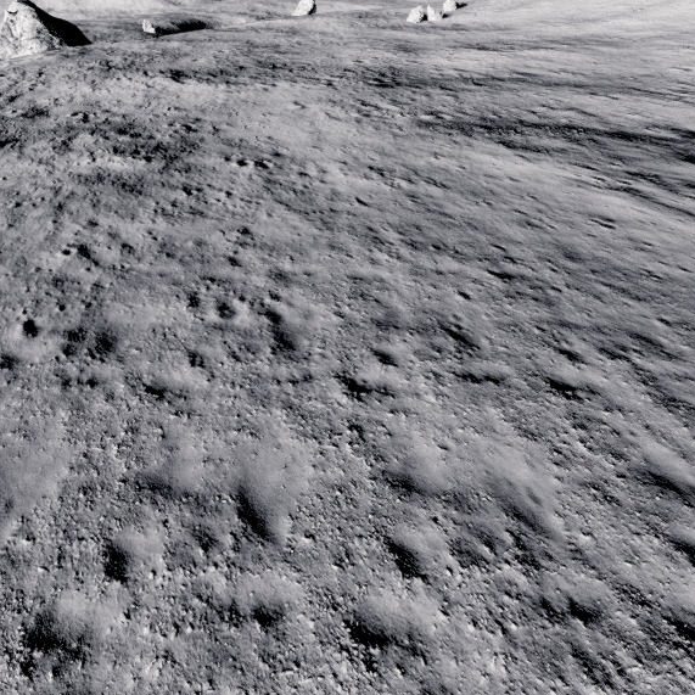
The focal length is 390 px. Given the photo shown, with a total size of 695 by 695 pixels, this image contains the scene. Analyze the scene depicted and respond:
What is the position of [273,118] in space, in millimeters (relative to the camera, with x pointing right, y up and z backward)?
(-4595, 14181, -24304)

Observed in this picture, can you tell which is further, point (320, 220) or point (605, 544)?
point (320, 220)

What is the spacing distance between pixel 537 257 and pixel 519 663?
10261 mm

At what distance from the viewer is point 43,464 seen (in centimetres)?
666

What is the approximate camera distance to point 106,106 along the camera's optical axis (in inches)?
1064

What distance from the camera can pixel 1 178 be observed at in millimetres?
16844

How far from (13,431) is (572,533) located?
9661 millimetres

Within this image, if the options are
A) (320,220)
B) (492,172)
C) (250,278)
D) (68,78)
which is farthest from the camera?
(68,78)

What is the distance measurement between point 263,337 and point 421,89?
101ft

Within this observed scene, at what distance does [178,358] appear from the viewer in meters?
8.57

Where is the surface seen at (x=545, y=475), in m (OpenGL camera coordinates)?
(3.30, -2.13, -6.46)

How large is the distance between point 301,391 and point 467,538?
3.95 m

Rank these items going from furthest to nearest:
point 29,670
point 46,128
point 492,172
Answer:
point 46,128 → point 492,172 → point 29,670

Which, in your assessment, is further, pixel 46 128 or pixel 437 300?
pixel 46 128

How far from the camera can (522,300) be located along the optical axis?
10.1 m

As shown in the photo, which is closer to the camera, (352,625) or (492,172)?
(352,625)

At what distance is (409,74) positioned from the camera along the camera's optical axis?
119ft

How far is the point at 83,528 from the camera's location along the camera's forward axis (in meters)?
5.85

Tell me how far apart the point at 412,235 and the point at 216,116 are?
19.4 metres

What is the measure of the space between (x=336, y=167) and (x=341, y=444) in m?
14.6

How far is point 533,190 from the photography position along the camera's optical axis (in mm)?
15554

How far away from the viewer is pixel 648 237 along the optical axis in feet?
41.2

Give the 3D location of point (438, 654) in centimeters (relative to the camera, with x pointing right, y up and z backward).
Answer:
(112, -374, -472)
